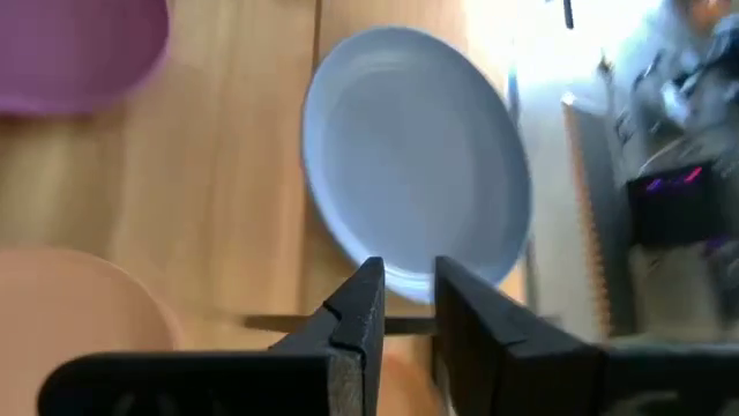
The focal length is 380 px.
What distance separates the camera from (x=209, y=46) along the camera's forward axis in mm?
377

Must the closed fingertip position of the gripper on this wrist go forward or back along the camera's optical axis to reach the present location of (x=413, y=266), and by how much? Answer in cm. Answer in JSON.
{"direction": "forward", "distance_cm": 15.3}

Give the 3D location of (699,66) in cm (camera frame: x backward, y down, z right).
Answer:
(-300.4, -115.8, 262.2)

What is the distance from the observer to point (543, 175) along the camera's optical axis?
2.118 m

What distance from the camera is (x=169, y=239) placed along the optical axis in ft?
1.053

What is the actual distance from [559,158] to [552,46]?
2.769 ft

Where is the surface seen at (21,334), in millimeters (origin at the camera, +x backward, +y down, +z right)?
(-261, 88, -250)

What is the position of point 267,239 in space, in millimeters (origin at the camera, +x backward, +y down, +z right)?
(-366, 30, -106)

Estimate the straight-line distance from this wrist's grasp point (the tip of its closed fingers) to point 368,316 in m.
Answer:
0.043

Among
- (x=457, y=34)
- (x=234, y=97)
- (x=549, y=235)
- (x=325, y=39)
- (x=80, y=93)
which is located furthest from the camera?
(x=549, y=235)

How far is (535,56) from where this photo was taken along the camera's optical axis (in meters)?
2.373

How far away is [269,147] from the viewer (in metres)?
0.387

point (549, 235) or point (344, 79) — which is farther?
point (549, 235)

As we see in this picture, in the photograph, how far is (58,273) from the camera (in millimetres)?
278

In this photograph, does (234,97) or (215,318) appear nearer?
(215,318)

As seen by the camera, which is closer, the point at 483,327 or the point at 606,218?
the point at 483,327

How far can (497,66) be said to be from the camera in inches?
24.86

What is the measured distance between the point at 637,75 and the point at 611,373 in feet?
12.176

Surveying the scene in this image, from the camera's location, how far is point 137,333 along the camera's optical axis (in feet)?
0.968

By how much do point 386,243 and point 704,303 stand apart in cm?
315.9

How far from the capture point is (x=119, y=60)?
33.0 centimetres

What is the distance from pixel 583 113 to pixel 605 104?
26.7 centimetres

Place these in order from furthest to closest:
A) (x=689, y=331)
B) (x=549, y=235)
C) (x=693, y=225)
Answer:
(x=689, y=331) → (x=693, y=225) → (x=549, y=235)

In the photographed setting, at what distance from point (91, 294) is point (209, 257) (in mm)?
88

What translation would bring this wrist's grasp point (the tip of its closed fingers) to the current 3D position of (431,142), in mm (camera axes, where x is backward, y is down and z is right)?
(-190, -72, 34)

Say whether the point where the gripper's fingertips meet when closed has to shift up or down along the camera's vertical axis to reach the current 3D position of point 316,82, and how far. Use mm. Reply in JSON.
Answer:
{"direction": "up", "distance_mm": 94}

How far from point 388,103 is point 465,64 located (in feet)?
0.257
